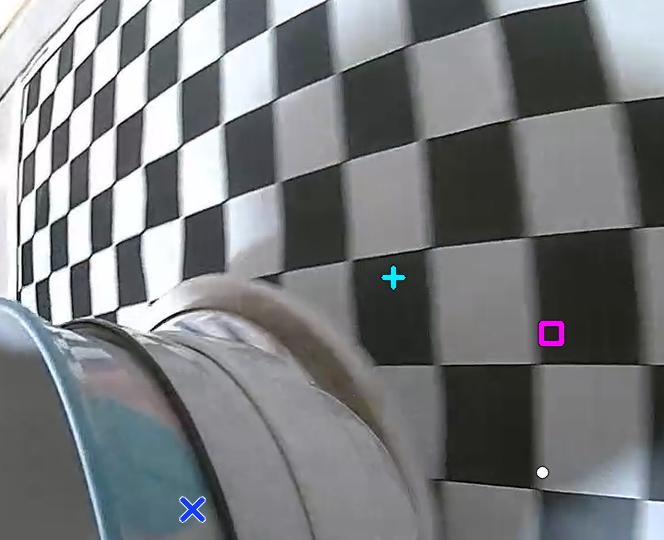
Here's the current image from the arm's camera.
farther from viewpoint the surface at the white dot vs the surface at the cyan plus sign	the surface at the cyan plus sign
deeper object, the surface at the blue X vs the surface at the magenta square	the surface at the magenta square
